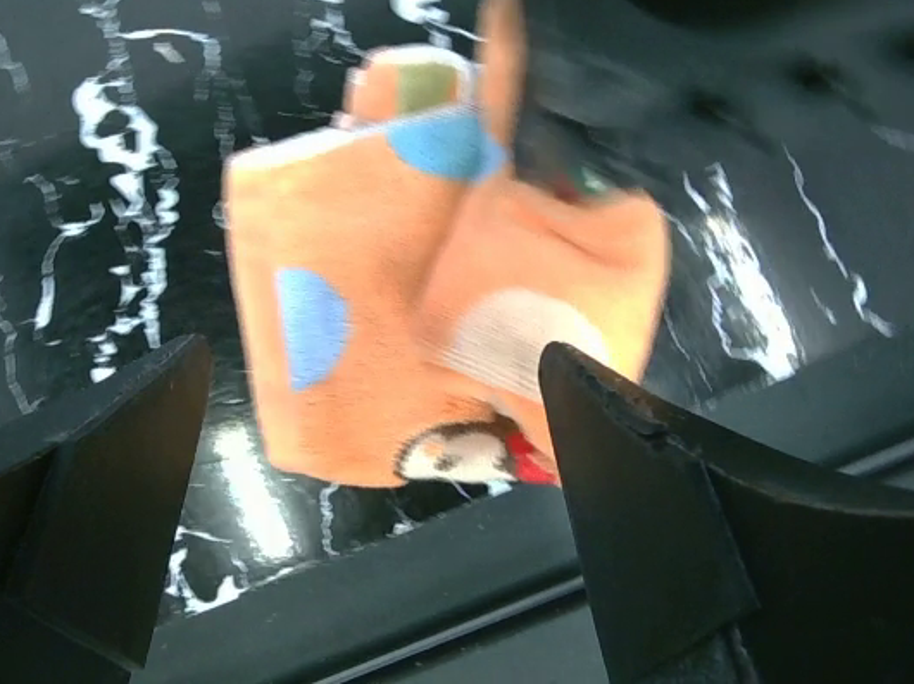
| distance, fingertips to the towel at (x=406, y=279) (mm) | 70 |
